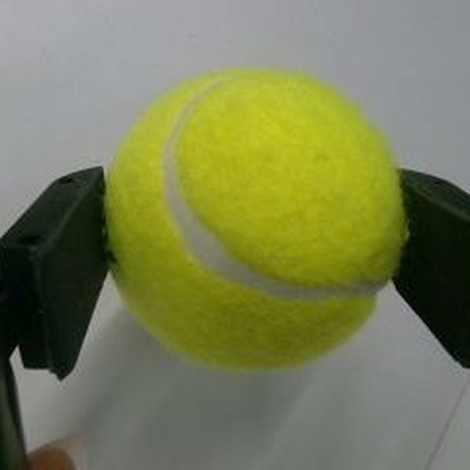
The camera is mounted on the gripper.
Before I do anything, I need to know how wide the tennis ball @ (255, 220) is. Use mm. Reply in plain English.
The estimated width of the tennis ball @ (255, 220) is 67 millimeters.

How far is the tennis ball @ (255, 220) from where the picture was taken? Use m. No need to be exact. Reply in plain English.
Along the camera's viewing axis, the tennis ball @ (255, 220) is 0.08 meters out.

